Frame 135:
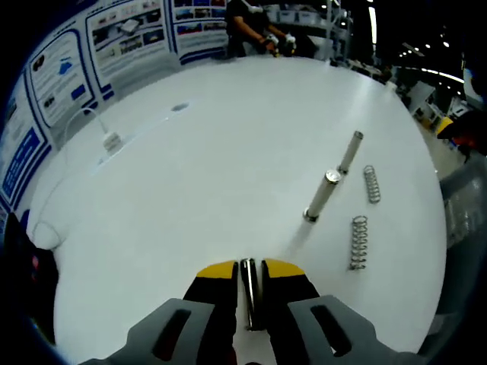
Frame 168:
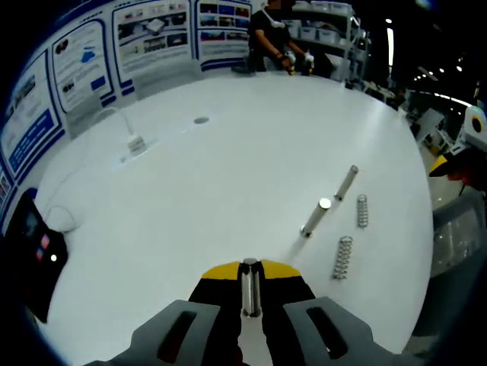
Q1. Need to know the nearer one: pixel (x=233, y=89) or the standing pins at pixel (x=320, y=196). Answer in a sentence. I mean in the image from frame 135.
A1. The standing pins at pixel (x=320, y=196) are closer to the camera.

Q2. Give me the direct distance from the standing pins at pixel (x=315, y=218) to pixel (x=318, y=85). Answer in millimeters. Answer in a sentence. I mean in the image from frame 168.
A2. The distance is about 1081 mm.

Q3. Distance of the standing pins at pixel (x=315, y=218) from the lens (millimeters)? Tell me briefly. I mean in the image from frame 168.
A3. Roughly 148 mm.

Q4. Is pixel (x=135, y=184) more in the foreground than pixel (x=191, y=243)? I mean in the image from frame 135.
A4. Nope.

